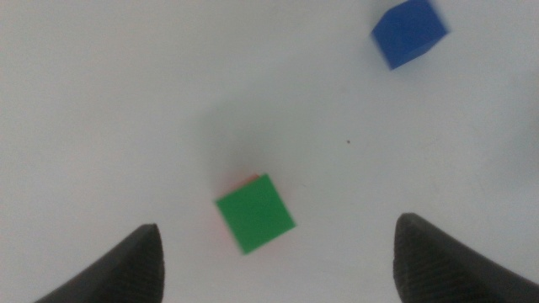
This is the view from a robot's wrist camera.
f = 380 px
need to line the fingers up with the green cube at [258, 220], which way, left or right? Left.
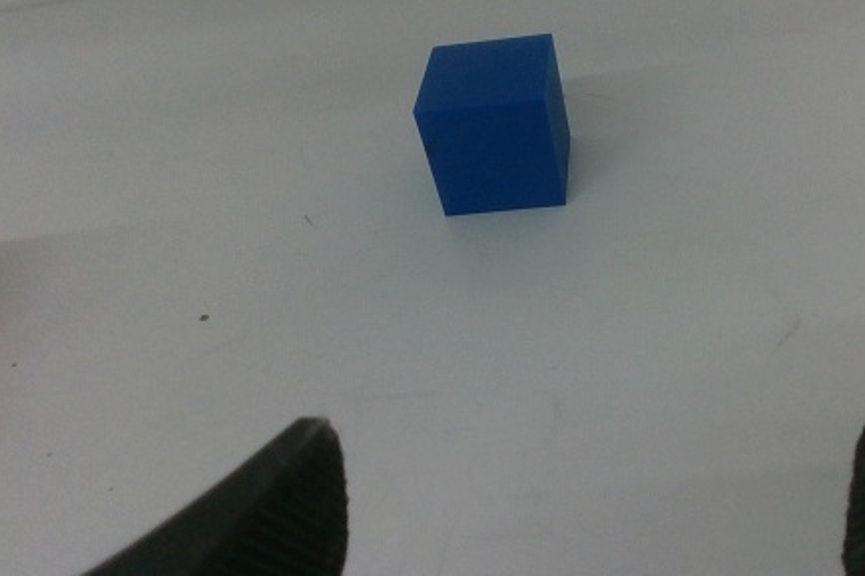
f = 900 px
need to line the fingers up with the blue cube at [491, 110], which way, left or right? Left.
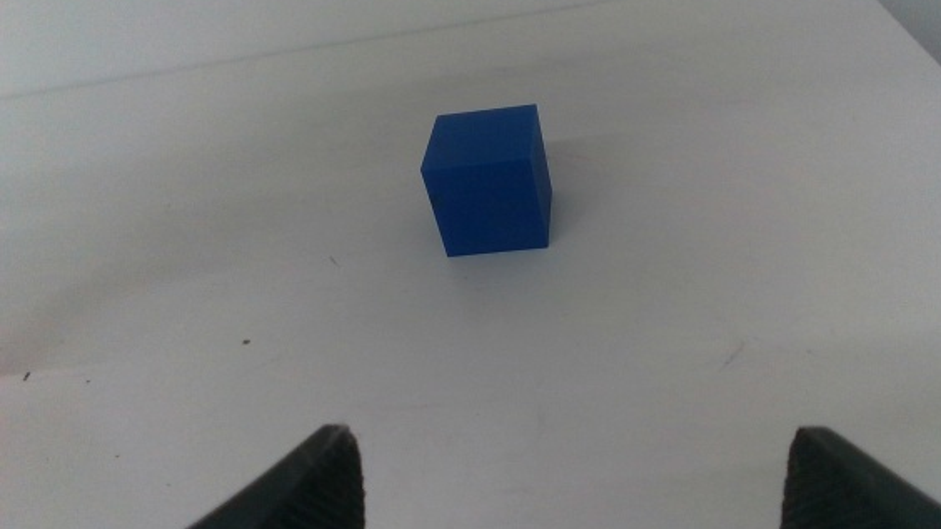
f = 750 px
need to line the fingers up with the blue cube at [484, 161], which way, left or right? Left.
